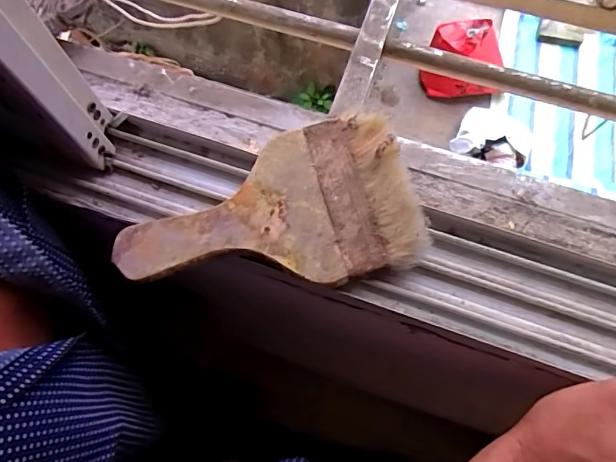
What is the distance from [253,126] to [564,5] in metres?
0.29

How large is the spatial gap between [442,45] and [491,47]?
21.3cm

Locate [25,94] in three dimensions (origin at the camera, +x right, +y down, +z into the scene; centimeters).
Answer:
(-15.7, -7.6, 25.4)

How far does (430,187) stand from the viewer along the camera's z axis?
334 millimetres

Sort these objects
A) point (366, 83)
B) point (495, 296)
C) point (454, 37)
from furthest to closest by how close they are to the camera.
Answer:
point (454, 37), point (366, 83), point (495, 296)

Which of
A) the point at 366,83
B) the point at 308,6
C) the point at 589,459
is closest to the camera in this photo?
the point at 589,459

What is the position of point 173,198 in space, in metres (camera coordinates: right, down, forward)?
(-0.097, -0.024, 0.330)

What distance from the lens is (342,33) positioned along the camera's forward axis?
0.39m

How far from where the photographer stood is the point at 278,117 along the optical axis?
355 millimetres

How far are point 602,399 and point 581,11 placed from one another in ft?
1.09

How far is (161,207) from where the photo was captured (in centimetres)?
32.5

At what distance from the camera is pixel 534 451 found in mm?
248

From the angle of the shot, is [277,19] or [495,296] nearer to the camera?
[495,296]

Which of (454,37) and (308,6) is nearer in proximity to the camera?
(308,6)

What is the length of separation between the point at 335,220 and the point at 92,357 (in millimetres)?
196

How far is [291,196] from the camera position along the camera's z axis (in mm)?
306

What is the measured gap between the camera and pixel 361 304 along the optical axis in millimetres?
310

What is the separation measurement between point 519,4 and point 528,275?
25.6 centimetres

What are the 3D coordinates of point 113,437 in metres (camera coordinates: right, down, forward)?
(-0.125, 0.133, 0.294)

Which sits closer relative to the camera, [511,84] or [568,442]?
[568,442]

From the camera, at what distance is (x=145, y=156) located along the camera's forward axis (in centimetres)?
34.6

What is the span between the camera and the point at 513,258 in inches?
12.11

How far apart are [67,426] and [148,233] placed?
0.12 metres
